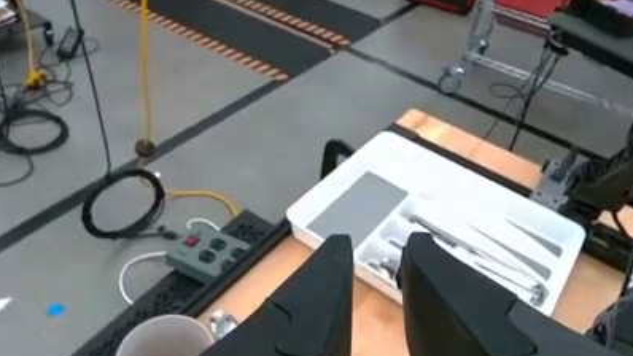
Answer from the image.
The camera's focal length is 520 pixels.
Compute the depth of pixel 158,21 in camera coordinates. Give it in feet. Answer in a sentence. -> The depth is 10.5 feet.
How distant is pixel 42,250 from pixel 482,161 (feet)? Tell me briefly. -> 5.1 feet or so.
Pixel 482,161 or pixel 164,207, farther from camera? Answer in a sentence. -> That's pixel 164,207.
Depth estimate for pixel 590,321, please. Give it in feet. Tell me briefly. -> 2.5 feet or so.
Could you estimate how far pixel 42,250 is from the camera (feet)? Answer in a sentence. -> Its depth is about 6.0 feet.
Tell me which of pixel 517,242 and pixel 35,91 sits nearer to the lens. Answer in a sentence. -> Pixel 517,242 is closer to the camera.
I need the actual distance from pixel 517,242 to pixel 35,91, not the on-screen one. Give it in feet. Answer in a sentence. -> It comes to 8.1 feet.
